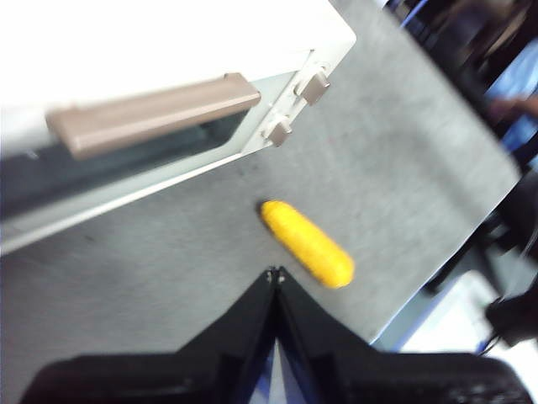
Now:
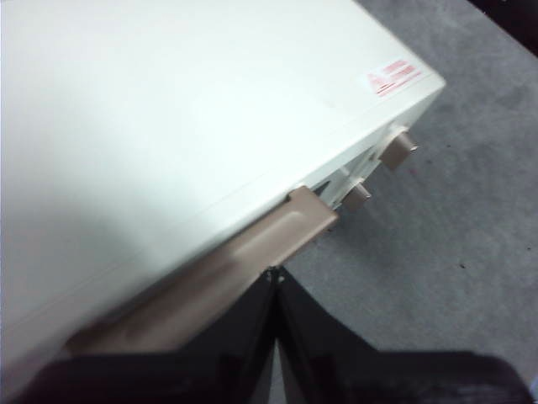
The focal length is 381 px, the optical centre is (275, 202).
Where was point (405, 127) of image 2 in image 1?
[323, 70]
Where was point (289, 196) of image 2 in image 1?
[226, 76]
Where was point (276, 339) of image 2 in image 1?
on the gripper
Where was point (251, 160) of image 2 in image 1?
[202, 37]
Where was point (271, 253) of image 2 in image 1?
[208, 102]
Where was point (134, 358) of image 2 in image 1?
on the gripper
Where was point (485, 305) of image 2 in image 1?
[371, 247]
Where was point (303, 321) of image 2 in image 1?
on the gripper
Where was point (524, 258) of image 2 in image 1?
[407, 221]
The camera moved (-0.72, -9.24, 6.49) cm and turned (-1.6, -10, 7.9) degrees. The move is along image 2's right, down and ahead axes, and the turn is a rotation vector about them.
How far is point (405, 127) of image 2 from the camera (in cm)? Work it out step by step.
Match in image 1: (323, 70)
Lens distortion: small
Corrected for the turn = (323, 70) rotated by (1.6, 10, -7.9) degrees = (373, 43)
Shift in y = 43 - 127 = -84 px
Pixels from centre = 43 - 202 = -159 px
Depth = (focal length · move down - pixels from centre · move ahead) / shift = (381 · (-9.24) - (-159) · 6.49) / (-84) = (-3520.44 - (-1031.91)) / (-84) = -2488.53 / (-84) = 29.6 cm
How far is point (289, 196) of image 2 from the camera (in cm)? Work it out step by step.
Match in image 1: (226, 76)
Lens distortion: small
Corrected for the turn = (226, 76) rotated by (1.6, 10, -7.9) degrees = (275, 69)
Shift in y = 69 - 196 = -127 px
Pixels from centre = 69 - 202 = -133 px
Depth = (focal length · move down - pixels from centre · move ahead) / shift = (381 · (-9.24) - (-133) · 6.49) / (-127) = (-3520.44 - (-863.17)) / (-127) = -2657.27 / (-127) = 20.9 cm
